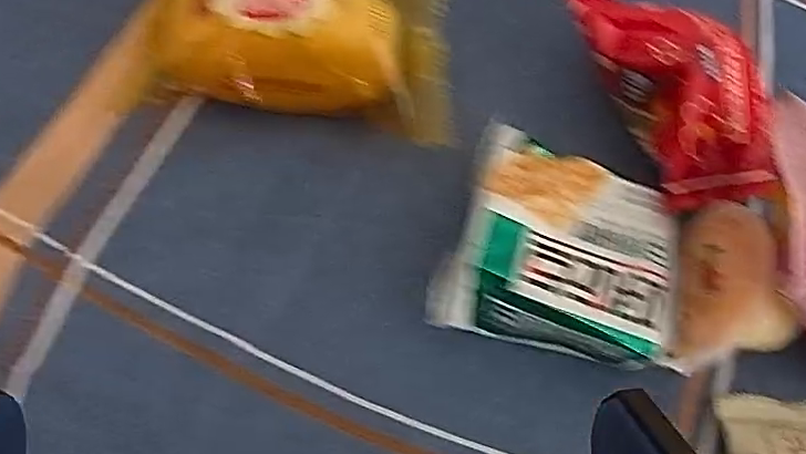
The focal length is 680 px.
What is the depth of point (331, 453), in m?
0.176
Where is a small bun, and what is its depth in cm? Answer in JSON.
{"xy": [732, 292], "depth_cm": 15.8}
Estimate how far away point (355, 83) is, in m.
0.204
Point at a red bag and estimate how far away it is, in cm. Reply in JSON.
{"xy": [684, 94], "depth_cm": 17.5}
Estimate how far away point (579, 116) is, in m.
0.219
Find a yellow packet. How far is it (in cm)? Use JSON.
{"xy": [295, 38], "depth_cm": 19.7}
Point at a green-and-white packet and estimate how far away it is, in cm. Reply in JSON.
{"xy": [561, 259], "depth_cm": 17.1}
